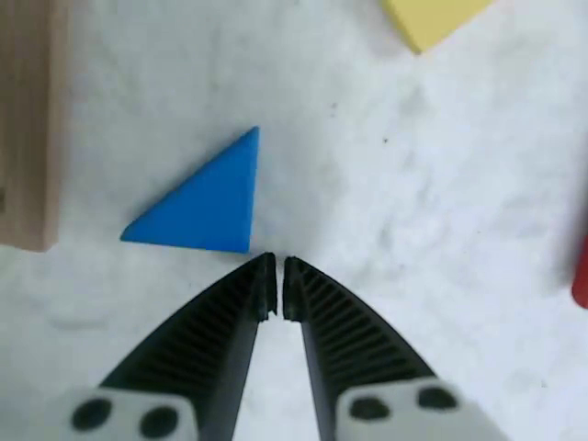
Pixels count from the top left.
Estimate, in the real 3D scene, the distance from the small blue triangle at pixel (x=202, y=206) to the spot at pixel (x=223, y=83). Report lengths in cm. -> Approximately 3.4 cm.
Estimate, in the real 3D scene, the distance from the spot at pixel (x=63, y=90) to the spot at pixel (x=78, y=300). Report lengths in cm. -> Approximately 6.8 cm.
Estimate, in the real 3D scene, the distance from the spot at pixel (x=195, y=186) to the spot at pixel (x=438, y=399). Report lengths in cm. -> Approximately 7.7 cm.
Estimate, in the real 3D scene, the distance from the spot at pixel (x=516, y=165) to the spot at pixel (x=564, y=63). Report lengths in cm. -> Approximately 2.7 cm.
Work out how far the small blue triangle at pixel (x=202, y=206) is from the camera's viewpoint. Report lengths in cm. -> Approximately 11.7 cm.
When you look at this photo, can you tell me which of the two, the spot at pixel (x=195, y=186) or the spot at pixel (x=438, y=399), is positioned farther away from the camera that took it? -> The spot at pixel (x=195, y=186).
